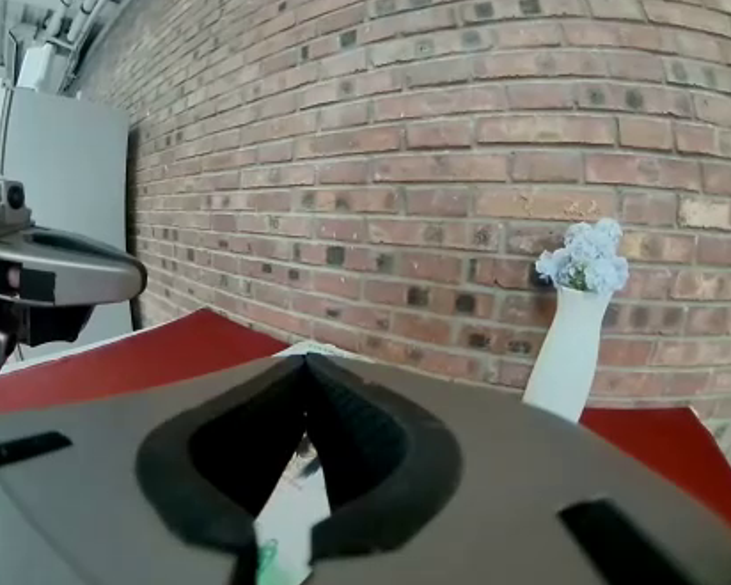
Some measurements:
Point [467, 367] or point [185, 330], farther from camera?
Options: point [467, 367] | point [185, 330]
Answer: point [185, 330]
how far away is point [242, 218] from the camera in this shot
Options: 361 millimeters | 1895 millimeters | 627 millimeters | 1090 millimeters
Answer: 627 millimeters
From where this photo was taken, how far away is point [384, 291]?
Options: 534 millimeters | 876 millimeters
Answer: 534 millimeters
